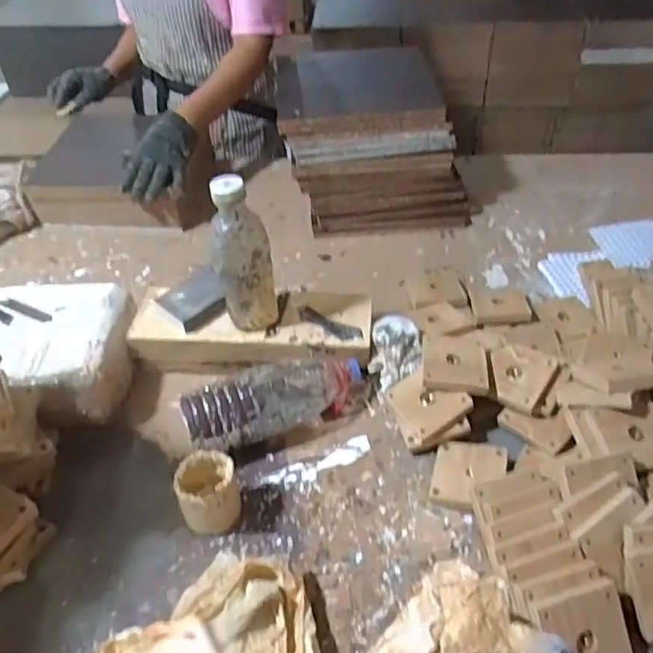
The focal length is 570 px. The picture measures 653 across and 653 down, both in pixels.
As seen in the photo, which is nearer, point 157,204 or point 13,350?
point 13,350

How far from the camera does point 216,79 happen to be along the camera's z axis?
1.17m

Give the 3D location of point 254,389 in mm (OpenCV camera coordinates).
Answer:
(-89, 77, 711)

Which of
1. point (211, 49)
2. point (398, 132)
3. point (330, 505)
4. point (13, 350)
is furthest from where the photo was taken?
point (211, 49)

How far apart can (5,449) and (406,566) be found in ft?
1.46

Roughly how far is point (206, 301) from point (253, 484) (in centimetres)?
27.4

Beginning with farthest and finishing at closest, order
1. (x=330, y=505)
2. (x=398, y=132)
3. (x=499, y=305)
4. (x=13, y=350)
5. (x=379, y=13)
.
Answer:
(x=379, y=13)
(x=398, y=132)
(x=499, y=305)
(x=13, y=350)
(x=330, y=505)

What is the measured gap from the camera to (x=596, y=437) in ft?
2.20

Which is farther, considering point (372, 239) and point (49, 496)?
point (372, 239)

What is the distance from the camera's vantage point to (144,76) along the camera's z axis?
1.38 meters

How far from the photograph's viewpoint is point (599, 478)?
24.12 inches

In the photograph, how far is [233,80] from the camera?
1.18 m

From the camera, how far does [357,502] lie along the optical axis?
68.6 cm

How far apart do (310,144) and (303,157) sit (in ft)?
0.08

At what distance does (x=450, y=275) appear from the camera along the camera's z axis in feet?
3.19

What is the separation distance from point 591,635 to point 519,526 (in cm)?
11.0

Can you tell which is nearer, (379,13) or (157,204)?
(157,204)

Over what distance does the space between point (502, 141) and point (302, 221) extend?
1.30 meters

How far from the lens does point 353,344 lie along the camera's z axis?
778 millimetres

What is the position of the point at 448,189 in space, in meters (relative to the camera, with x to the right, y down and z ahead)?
(0.225, -0.251, 1.051)

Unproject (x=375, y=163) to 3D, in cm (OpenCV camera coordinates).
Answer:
(8.7, -28.8, 101.3)

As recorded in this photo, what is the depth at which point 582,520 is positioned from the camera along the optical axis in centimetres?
58.0

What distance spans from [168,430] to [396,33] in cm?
161.1
